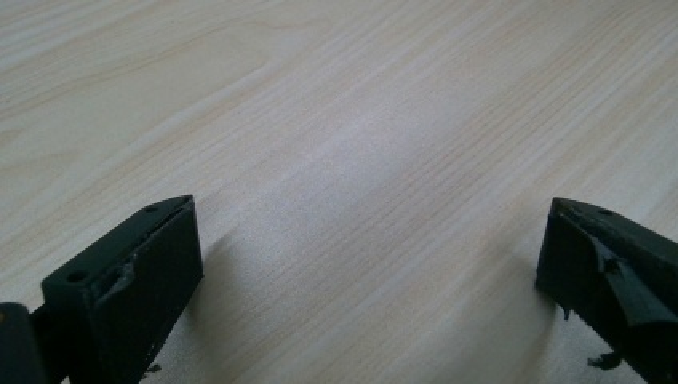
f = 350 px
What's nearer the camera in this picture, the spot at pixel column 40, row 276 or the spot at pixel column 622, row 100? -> spot at pixel column 40, row 276
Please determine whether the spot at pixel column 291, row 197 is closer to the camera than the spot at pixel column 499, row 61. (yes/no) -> yes
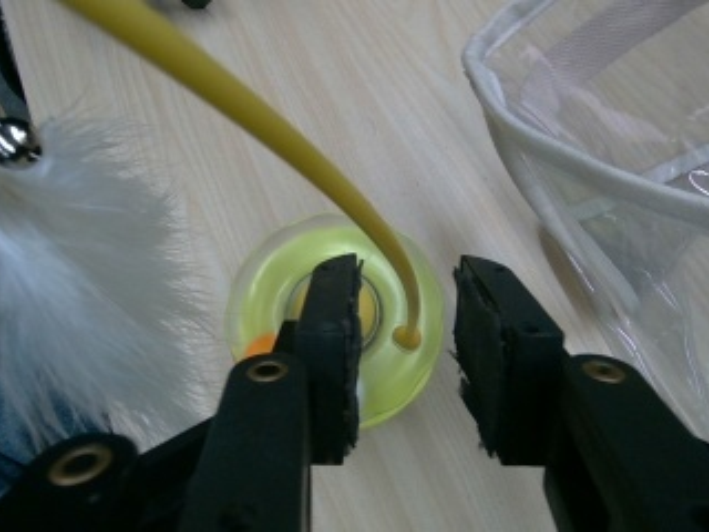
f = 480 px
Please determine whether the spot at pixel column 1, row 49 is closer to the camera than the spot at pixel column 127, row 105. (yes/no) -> no
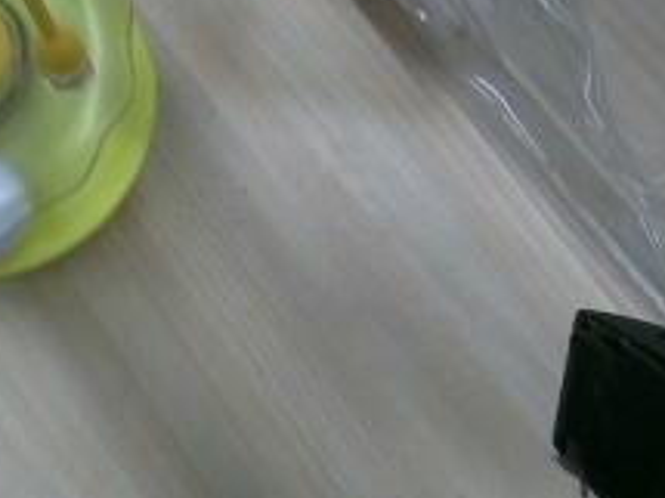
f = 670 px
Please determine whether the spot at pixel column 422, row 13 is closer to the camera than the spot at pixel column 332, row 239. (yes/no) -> no
